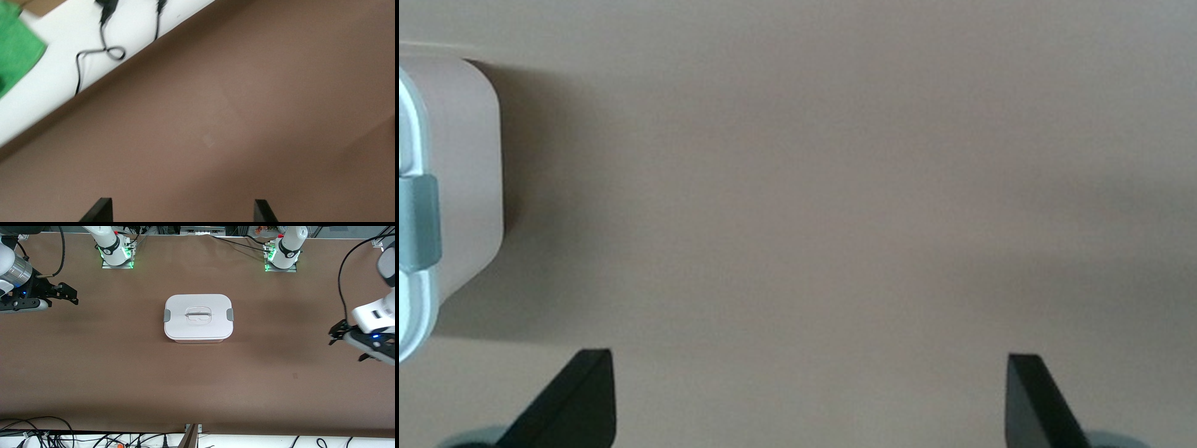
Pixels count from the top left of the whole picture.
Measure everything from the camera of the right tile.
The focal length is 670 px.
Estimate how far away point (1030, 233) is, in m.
0.573
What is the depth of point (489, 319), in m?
0.611
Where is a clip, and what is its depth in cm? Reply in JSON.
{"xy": [407, 224], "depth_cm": 43.3}
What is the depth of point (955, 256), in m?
0.580
